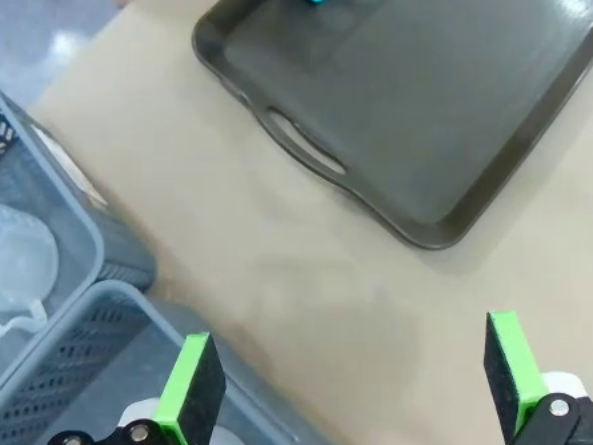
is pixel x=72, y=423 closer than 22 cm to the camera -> No.
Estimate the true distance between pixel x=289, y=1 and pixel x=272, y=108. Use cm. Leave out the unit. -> 11.3
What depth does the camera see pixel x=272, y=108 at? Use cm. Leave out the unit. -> 39.9
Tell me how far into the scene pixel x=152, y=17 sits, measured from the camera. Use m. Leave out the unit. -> 0.433
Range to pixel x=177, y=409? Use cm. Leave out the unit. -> 11.2
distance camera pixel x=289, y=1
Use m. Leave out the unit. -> 0.421
